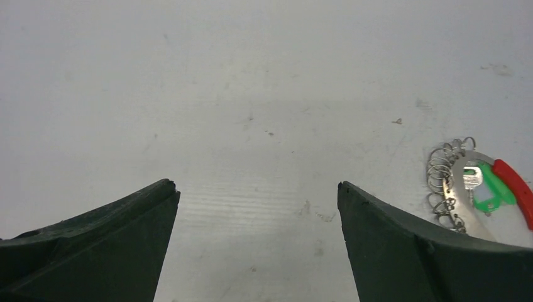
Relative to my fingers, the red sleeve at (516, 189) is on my right.
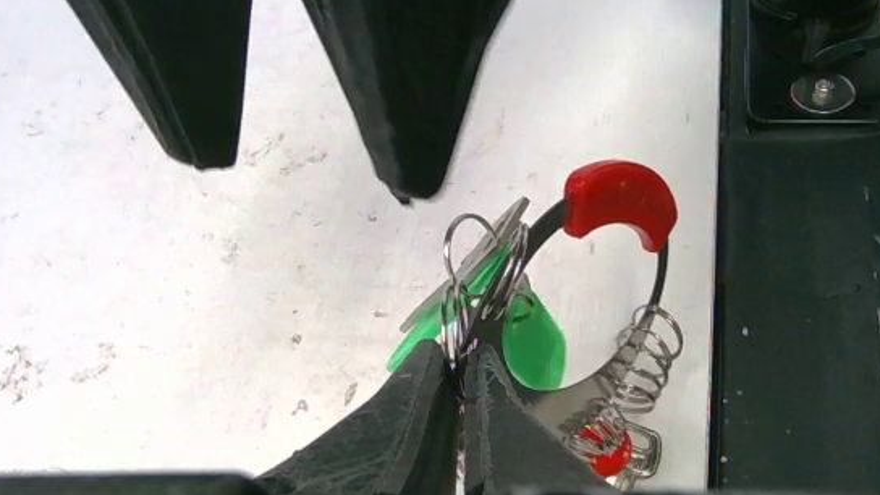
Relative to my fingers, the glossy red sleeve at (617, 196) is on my right.
